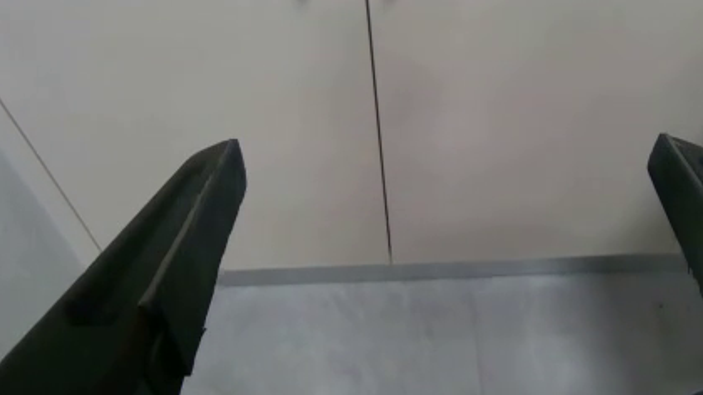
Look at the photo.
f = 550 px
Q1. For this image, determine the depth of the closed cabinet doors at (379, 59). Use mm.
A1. 538mm

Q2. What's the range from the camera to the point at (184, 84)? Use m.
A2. 0.568m

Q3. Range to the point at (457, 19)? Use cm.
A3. 50.3cm

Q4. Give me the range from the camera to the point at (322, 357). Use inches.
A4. 31.7in

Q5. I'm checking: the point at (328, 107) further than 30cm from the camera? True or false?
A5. true

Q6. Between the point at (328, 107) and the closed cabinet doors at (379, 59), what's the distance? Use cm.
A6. 8.0cm

